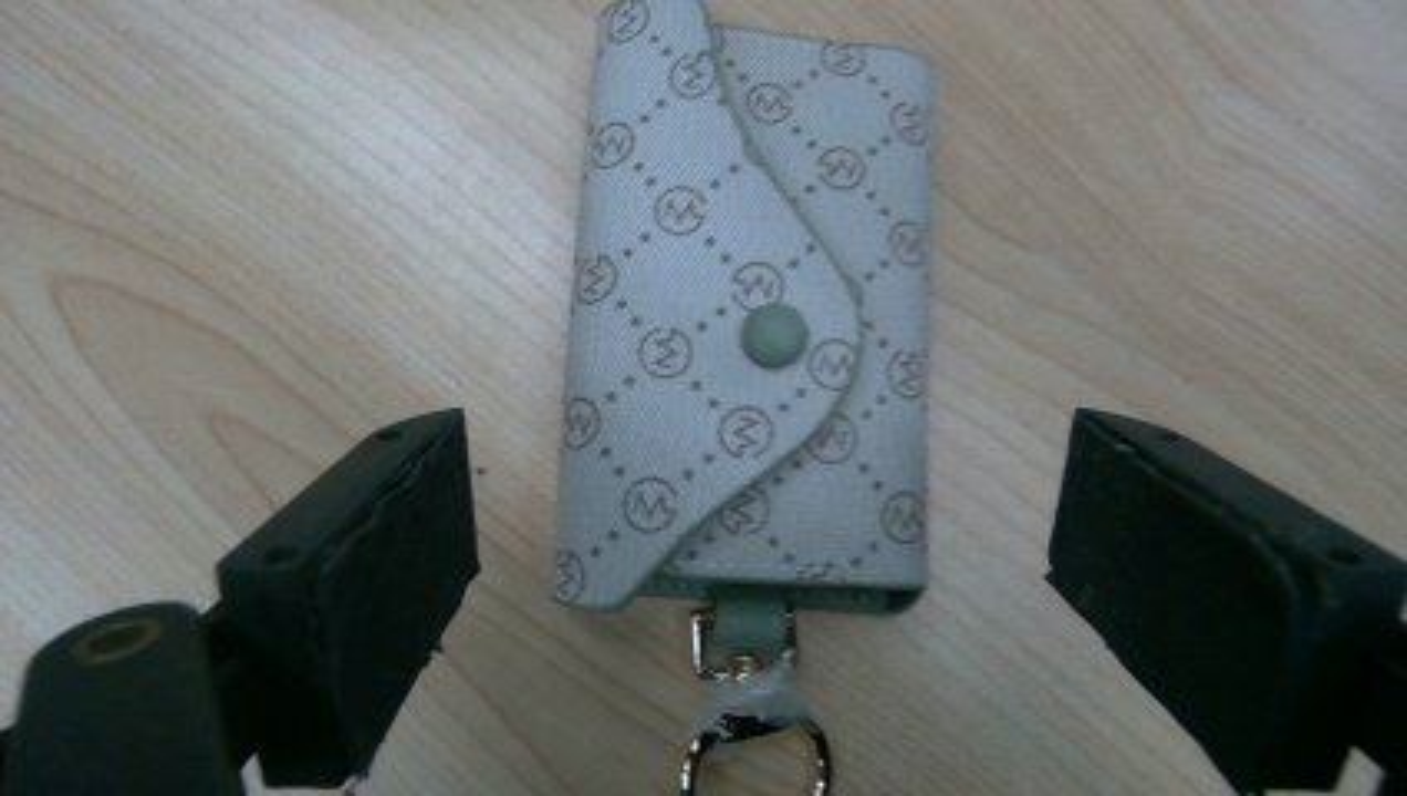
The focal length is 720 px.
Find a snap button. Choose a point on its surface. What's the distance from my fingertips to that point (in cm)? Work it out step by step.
Where the fingertips would meet: pixel (758, 453), depth ≈ 11.2 cm
Snap button: pixel (774, 326), depth ≈ 11.3 cm
Forward = object depth − fingertip depth = 11.3 − 11.2 = 0.1 cm
Right of the fingertips ≈ 0.3 cm
Down from the fingertips ≈ -2.0 cm
Straight-line distance = √(forward² + right² + down²) = √(0.1² + 0.3² + (-2.0)²) = 2.0 cm
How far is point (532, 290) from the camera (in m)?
0.139
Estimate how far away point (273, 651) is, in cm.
6.3
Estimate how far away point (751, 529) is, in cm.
11.5
